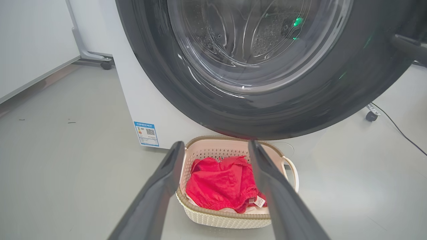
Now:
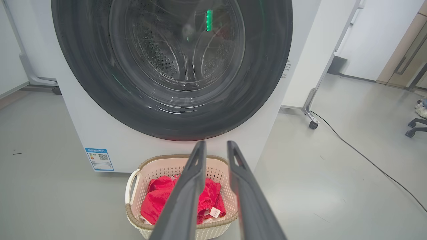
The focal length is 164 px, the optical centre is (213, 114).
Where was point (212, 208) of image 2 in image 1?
[257, 197]
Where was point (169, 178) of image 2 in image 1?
[214, 160]
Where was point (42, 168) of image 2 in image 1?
[94, 137]
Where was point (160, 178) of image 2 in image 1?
[205, 159]
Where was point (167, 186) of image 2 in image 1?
[212, 168]
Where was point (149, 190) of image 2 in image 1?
[194, 169]
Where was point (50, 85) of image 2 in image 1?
[99, 59]
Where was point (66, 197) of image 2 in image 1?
[115, 167]
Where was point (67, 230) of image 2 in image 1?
[117, 198]
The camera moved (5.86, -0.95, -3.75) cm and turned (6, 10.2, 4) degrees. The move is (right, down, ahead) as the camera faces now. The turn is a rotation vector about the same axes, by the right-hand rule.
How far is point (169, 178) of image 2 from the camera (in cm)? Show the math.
Match in image 1: (214, 160)
Lens distortion: small
Corrected for the turn = (214, 160) rotated by (-6, -10.2, -4) degrees = (188, 181)
Shift in x = 188 - 169 = 19 px
Pixels from centre = 188 - 213 = -25 px
Depth = (focal length * move right - pixels from centre * move ahead) / shift = (164 * 5.86 - (-25) * (-3.75)) / 19 = (961.04 - 93.75) / 19 = 867.29 / 19 = 45.6 cm
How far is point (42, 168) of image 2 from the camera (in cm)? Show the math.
Match in image 1: (94, 137)
Lens distortion: too large to triangulate
Depth by eye ≈ 46.9 cm
